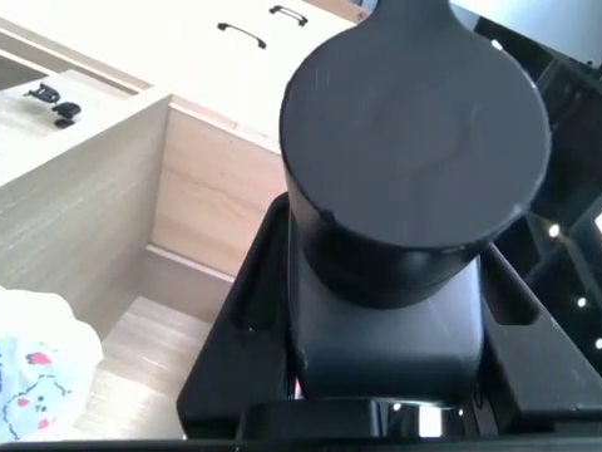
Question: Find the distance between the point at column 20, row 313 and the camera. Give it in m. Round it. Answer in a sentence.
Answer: The estimated depth of the point at column 20, row 313 from the camera is 0.33 m.

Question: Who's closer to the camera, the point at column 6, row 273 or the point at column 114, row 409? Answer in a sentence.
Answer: Measured from the camera, the closer of the point at column 6, row 273 and the point at column 114, row 409 is the point at column 6, row 273.

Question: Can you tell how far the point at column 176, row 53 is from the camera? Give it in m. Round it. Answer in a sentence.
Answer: The range from the camera to the point at column 176, row 53 is 0.81 m.

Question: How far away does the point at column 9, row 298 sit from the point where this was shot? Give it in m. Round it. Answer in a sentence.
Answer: As far as I can tell, the point at column 9, row 298 is 0.31 m from the camera.

